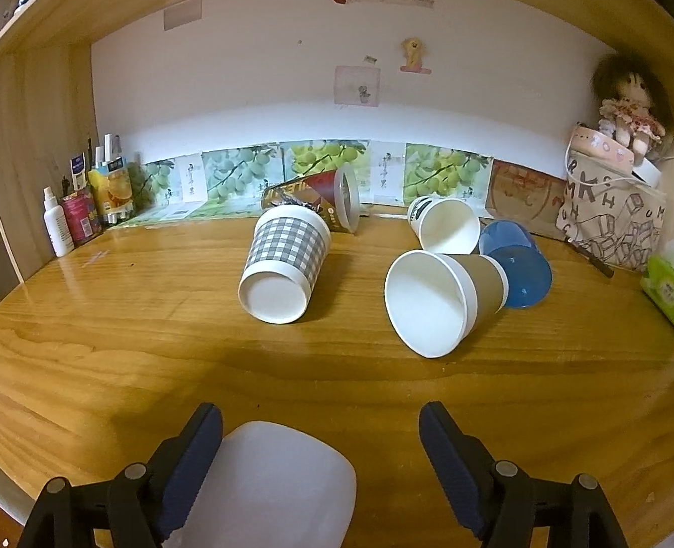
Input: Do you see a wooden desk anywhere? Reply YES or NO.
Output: YES
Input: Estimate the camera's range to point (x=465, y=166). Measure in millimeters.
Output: ~483 millimeters
